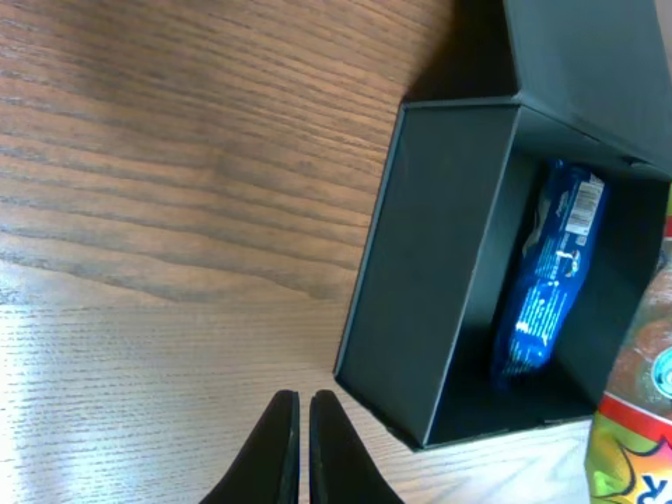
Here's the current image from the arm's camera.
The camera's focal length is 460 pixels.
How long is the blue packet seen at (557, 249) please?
157 mm.
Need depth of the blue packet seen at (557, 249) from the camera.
326 mm.
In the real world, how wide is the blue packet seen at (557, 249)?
46 mm.
